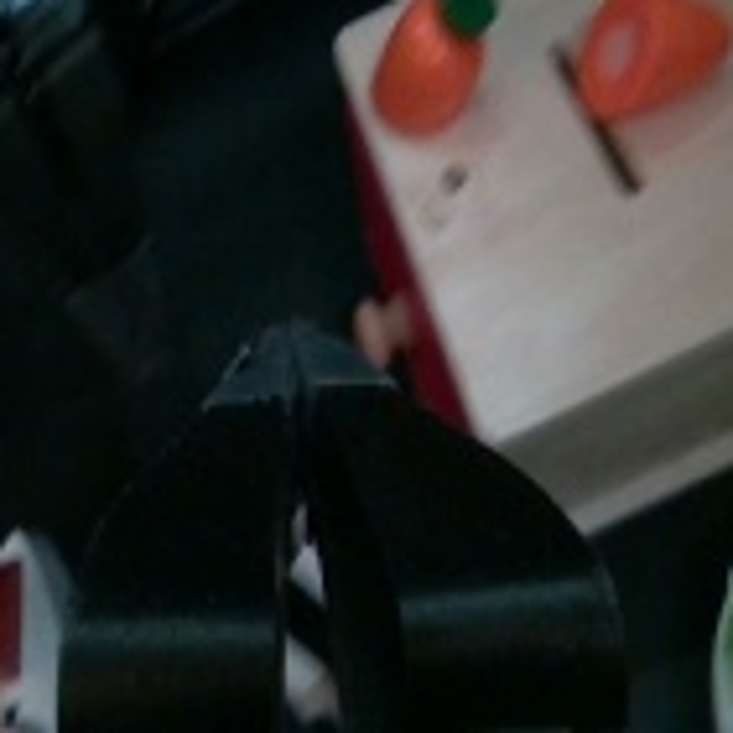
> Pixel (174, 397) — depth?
39.6 centimeters.
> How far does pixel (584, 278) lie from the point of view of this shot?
27.8 centimeters.
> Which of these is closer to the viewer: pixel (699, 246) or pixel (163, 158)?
Pixel (699, 246).
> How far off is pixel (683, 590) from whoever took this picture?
34.8 centimeters.
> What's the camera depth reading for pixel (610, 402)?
27.3 centimeters.
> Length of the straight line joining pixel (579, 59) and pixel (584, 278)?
6.4 centimeters.
